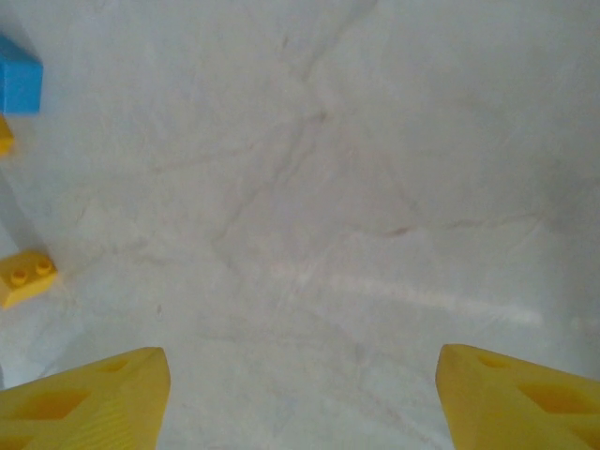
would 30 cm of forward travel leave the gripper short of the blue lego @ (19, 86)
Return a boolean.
false
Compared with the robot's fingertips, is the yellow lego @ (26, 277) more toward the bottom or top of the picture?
The yellow lego @ (26, 277) is closer to the top edge than the robot's fingertips.
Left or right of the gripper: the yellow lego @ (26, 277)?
For the yellow lego @ (26, 277), it's left.
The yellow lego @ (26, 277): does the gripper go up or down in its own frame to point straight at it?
Go down.
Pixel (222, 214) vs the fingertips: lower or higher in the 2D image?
Pixel (222, 214) is higher in the 2D image.
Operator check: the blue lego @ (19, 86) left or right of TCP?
I'd say left.
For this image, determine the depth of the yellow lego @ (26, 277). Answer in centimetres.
It's roughly 24.8 cm from the lens.
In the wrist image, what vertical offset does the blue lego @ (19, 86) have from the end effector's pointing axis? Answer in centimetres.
5.3 cm up relative to the gripper axis.
